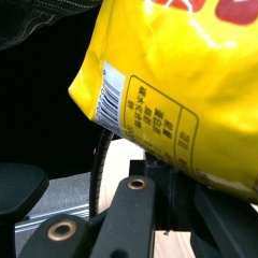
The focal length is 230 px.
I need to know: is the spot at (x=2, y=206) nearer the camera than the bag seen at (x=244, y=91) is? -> No.
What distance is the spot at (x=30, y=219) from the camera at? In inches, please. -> About 47.4 in.
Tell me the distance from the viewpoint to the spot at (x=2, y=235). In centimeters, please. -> About 30.8 cm.
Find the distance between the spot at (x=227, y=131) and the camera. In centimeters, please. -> About 6.8 cm.
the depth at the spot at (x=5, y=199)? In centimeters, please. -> About 26.9 cm.
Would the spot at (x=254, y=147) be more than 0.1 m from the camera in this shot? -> No.
